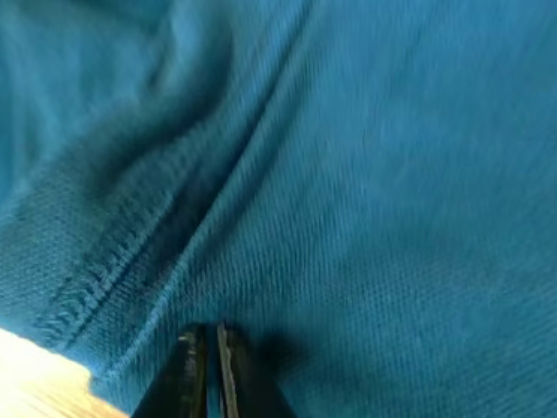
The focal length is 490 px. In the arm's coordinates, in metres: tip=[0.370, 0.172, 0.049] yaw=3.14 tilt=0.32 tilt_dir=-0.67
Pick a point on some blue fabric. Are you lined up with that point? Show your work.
Blue fabric: at (313, 120)
Spot straight below the gripper: (249, 285)
Gap right in the picture ≈ 0.013 m
Gap up in the picture ≈ 0.039 m
Picture right, in the arm's axes = (cos(yaw), sin(yaw)) = (cos(3.14), sin(3.14)) = (-1.000, 0.002)
Picture up, in the arm's axes = (-sin(yaw), cos(yaw)) = (-0.002, -1.000)
Move = gap right * picture right + gap up * picture up = 0.013 * (-1.000, 0.002) + 0.039 * (-0.002, -1.000) = (-0.013, -0.039) m
Goal = tip + move = (0.370, 0.172) + (-0.013, -0.039) = (0.357, 0.133) m
Distance to move = sqrt((-0.013)^2 + (-0.039)^2) = 0.041 m
Lined up (within 0.02 m)? 0.041 >= 0.02, so no
